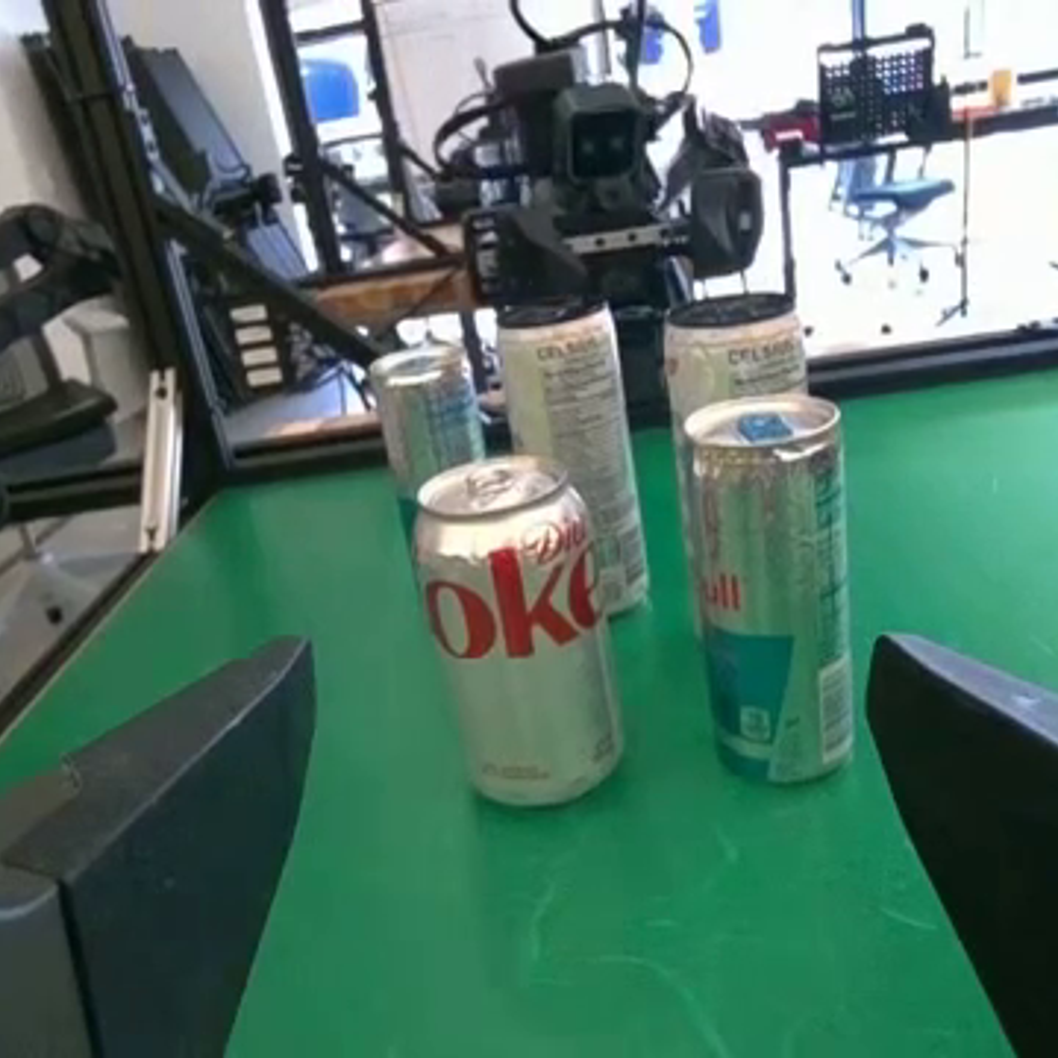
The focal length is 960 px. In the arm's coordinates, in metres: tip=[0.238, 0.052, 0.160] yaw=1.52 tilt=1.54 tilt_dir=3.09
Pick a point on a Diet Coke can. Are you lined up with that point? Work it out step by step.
Diet Coke can: at (506, 545)
Spot straight below the gripper: below the picture
Gap right in the picture ≈ -0.027 m
Gap up in the picture ≈ 0.207 m
Picture right, in the arm's axes = (cos(yaw), sin(yaw)) = (cos(1.52), sin(1.52)) = (0.051, 0.999)
Picture up, in the arm's axes = (-sin(yaw), cos(yaw)) = (-0.999, 0.051)
Move = gap right · picture right + gap up · picture up = -0.027 · (0.051, 0.999) + 0.207 · (-0.999, 0.051) = (-0.208, -0.016) m
Target = tip + move = (0.238, 0.052) + (-0.208, -0.016) = (0.030, 0.036) m
Distance to move = √((-0.208)² + (-0.016)²) = 0.209 m
Lined up (within 0.02 m)? 0.209 ≥ 0.02, so no
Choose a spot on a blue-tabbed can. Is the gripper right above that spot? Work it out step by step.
Blue-tabbed can: at (768, 439)
Spot straight below the gripper: below the picture
Gap right in the picture ≈ 0.064 m
Gap up in the picture ≈ 0.210 m
Picture right, in the arm's axes = (cos(yaw), sin(yaw)) = (cos(1.52), sin(1.52)) = (0.051, 0.999)
Picture up, in the arm's axes = (-sin(yaw), cos(yaw)) = (-0.999, 0.051)
Move = gap right · picture right + gap up · picture up = 0.064 · (0.051, 0.999) + 0.210 · (-0.999, 0.051) = (-0.207, 0.075) m
Target = tip + move = (0.238, 0.052) + (-0.207, 0.075) = (0.031, 0.127) m
Distance to move = √((-0.207)² + 0.075²) = 0.220 m
Lined up (within 0.02 m)? 0.220 ≥ 0.02, so no
